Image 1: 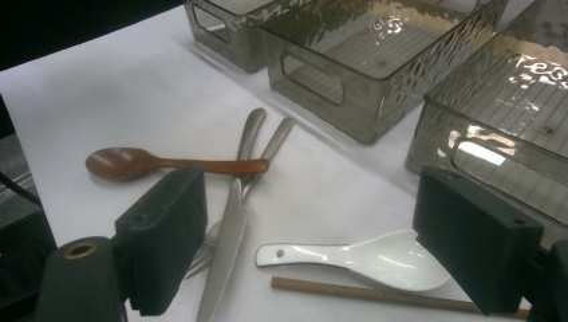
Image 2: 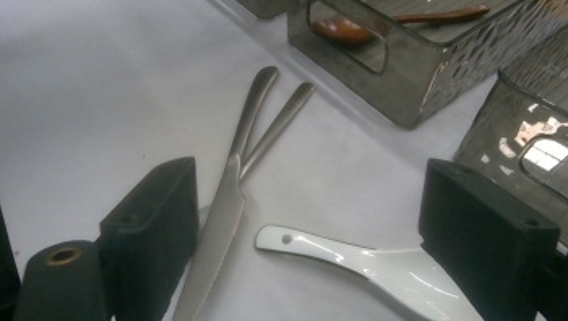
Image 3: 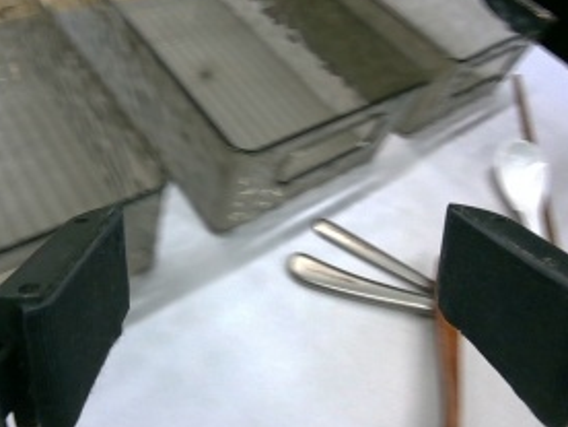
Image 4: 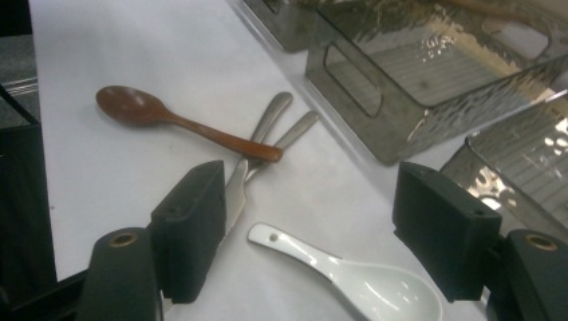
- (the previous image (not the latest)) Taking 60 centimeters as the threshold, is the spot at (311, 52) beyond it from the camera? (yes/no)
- no
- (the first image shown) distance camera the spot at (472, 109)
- 30.5 centimeters
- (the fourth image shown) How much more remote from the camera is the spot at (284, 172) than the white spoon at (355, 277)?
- 5.8 centimeters
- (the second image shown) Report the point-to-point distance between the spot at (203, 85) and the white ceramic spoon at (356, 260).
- 19.3 centimeters
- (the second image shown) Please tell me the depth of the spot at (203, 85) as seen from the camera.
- 30.1 centimeters
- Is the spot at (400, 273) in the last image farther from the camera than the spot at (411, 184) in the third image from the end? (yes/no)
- no
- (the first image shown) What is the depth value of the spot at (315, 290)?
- 19.7 centimeters
